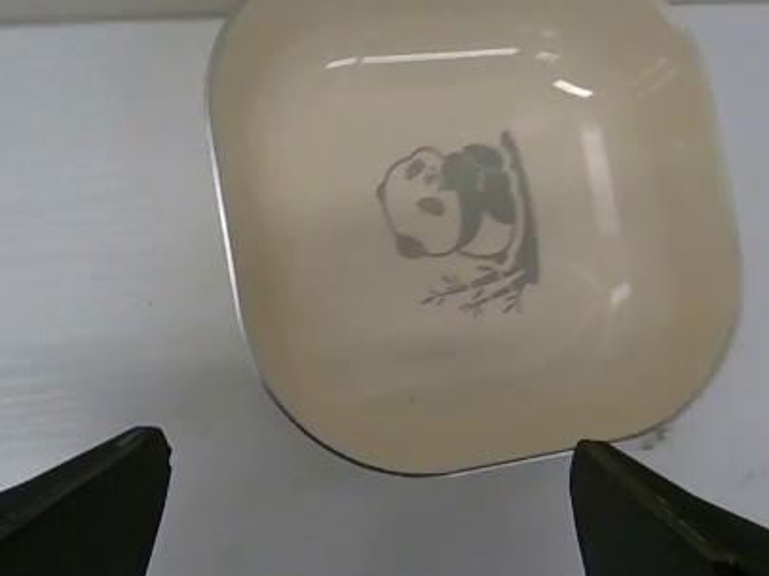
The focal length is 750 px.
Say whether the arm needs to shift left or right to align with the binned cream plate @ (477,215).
Hmm, right.
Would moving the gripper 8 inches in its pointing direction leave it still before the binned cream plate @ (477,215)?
nope
